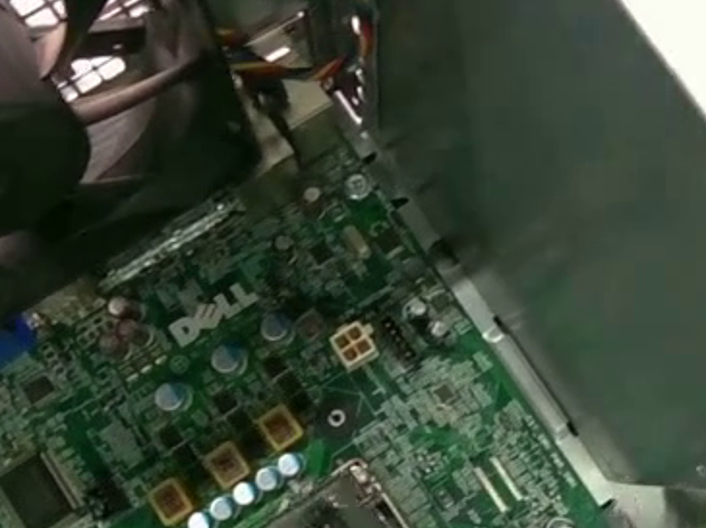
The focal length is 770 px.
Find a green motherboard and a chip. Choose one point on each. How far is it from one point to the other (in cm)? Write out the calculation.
Green motherboard: at (256, 469), depth: about 22.1 cm
Chip: at (33, 490), depth: about 21.7 cm
Difference across the image: about 6.3 cm
Depth difference = 22.1 - 21.7 = 0.4 cm
Distance = sqrt(difference across the image^2 + depth difference^2) = sqrt(6.3^2 + 0.4^2) = 6.3 cm
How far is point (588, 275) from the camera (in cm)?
15.5
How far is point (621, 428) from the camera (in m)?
0.19
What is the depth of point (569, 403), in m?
0.22
